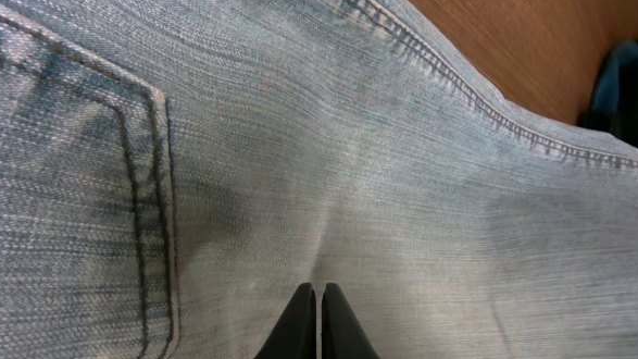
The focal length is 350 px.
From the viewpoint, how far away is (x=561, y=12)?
298mm

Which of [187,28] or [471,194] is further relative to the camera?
[471,194]

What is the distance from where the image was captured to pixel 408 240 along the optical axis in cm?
18.1

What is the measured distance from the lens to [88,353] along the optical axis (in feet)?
0.313

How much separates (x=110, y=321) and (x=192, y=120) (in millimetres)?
62

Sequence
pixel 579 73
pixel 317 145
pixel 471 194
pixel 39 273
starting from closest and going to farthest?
1. pixel 39 273
2. pixel 317 145
3. pixel 471 194
4. pixel 579 73

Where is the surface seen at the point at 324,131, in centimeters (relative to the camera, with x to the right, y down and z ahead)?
(0.2, -2.0, 14.5)

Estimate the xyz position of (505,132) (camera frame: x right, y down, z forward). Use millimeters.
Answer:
(120, -30, 224)

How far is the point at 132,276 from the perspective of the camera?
0.101m

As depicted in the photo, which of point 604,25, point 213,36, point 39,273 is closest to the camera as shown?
point 39,273

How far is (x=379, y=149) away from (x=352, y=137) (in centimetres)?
1.7

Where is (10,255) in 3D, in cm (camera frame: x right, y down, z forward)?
(-7.2, 1.8, 8.2)

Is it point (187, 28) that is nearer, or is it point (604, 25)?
point (187, 28)

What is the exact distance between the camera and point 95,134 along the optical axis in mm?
91

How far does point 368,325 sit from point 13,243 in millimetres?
141

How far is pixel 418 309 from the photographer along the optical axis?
0.616 ft

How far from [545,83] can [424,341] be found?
0.243 m

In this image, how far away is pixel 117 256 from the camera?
98 millimetres

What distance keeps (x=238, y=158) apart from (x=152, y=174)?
0.094ft

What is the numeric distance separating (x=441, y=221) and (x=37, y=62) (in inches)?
7.24

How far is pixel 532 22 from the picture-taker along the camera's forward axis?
0.859 feet

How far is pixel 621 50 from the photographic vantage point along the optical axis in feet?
1.335

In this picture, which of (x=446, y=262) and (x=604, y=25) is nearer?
(x=446, y=262)
